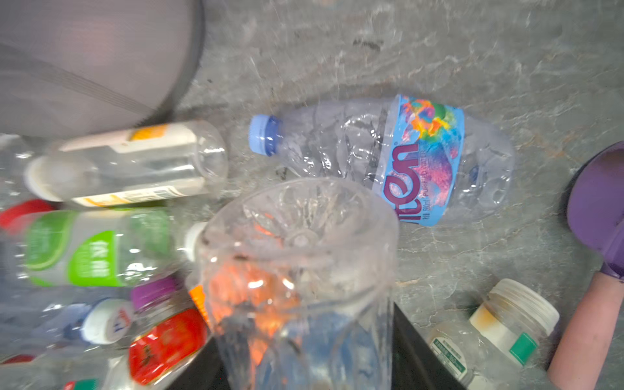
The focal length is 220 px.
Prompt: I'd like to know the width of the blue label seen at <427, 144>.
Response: About 1.8 in

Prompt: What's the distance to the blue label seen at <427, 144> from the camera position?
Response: About 6.1 in

